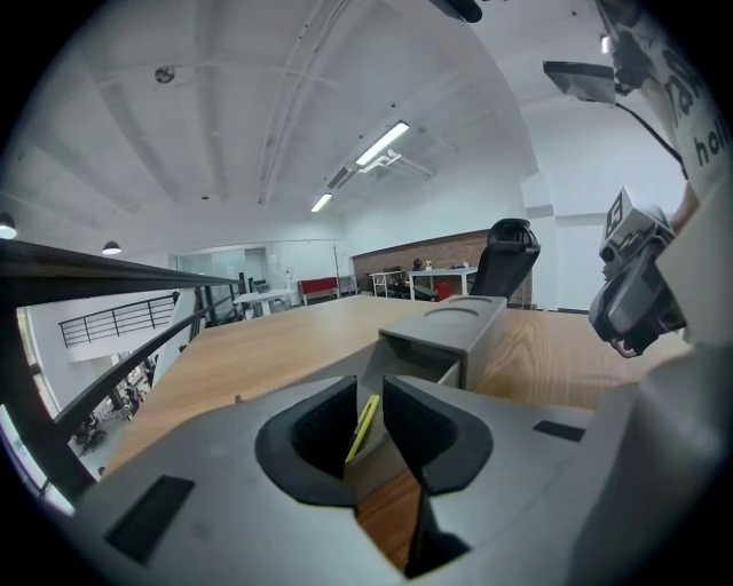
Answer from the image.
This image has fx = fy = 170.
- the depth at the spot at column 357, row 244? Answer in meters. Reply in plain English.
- From the viewpoint of this photo, the spot at column 357, row 244 is 4.979 meters away.
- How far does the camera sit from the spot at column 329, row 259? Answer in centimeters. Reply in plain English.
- The spot at column 329, row 259 lies at roughly 503.8 centimeters from the camera.
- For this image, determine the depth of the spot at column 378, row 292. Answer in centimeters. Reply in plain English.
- Seen from the camera, the spot at column 378, row 292 lies at a depth of 429.4 centimeters.
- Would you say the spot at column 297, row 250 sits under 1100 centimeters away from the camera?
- Yes
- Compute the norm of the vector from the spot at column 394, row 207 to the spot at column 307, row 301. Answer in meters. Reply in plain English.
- As the crow flies, the spot at column 394, row 207 to the spot at column 307, row 301 is 3.152 meters.
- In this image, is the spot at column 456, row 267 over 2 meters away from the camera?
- Yes
